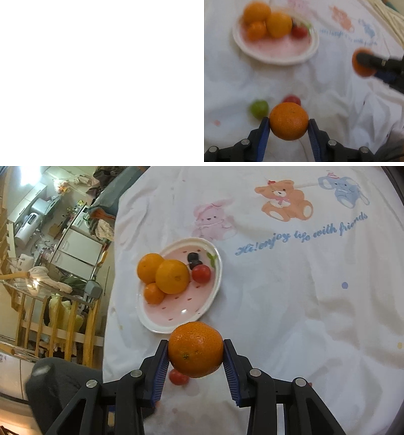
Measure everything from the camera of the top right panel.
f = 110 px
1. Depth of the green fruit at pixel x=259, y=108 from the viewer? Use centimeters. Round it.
Roughly 16 cm.
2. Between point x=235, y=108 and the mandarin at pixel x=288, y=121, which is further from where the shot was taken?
Probably point x=235, y=108.
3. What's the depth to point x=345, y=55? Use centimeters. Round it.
Looks like 29 cm.
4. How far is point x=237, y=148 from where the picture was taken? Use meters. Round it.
Estimated at 0.06 m.
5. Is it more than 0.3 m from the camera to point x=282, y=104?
no
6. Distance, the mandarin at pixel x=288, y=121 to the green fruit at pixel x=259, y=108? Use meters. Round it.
Approximately 0.08 m.
